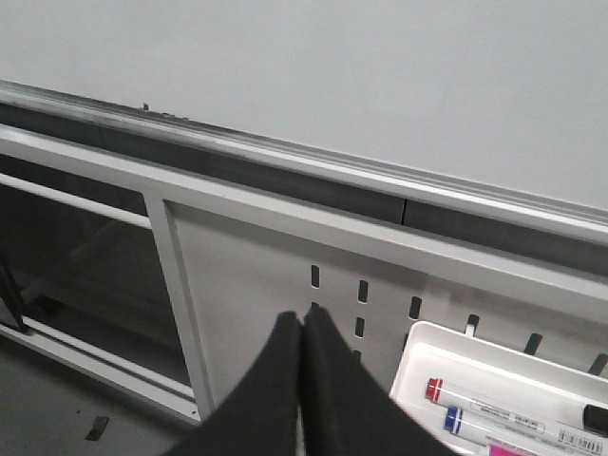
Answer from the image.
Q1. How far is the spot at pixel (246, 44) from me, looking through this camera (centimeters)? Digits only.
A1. 27.2

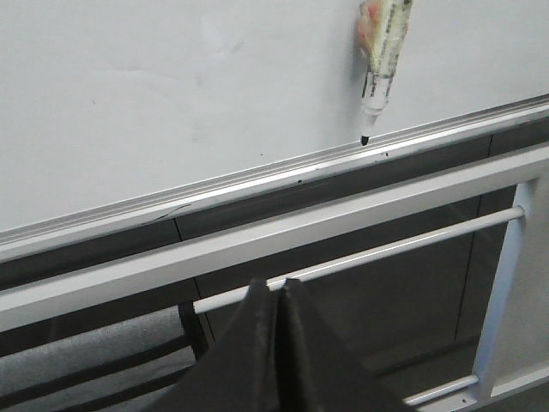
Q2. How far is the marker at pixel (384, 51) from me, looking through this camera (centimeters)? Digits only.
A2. 22.8

